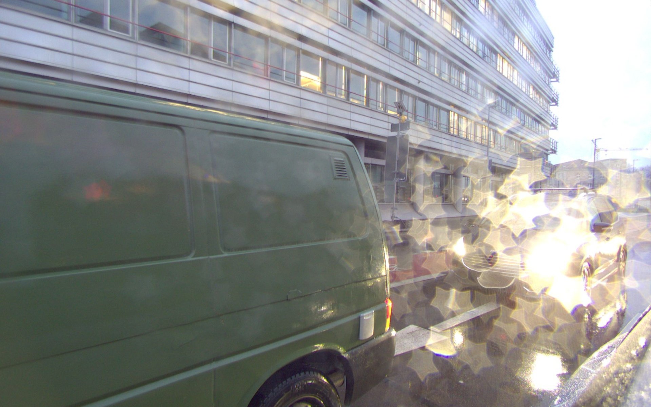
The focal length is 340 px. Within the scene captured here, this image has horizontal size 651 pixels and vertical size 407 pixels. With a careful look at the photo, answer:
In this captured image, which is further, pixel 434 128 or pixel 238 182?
pixel 434 128

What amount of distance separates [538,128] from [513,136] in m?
9.39

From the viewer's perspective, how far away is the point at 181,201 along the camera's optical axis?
4.52 ft

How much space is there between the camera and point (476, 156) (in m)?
26.1

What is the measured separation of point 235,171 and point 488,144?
1177 inches

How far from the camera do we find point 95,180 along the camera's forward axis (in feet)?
3.89

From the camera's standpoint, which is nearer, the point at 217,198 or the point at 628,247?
the point at 217,198

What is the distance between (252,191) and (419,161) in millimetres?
20944

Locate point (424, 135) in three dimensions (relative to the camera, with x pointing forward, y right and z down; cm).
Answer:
(2035, 624, -373)

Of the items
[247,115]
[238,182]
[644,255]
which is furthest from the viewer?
[644,255]

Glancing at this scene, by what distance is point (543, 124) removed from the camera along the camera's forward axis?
40578mm

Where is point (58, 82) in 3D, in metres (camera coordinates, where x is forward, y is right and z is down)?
(1.16, -0.90, -0.39)

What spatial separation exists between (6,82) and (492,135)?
31.6 m

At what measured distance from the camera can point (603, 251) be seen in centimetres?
530

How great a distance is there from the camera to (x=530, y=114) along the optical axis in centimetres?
3643

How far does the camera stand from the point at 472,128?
2564cm

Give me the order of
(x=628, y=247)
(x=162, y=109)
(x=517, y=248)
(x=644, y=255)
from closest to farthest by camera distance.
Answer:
(x=162, y=109) < (x=517, y=248) < (x=628, y=247) < (x=644, y=255)

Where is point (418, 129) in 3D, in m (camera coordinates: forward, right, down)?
(19.78, 5.70, -3.98)

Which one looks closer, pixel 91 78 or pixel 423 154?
pixel 91 78

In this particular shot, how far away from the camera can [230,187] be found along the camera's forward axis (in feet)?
4.38

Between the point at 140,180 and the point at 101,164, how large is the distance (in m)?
0.14

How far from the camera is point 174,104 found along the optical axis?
4.64ft

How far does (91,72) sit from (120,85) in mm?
109
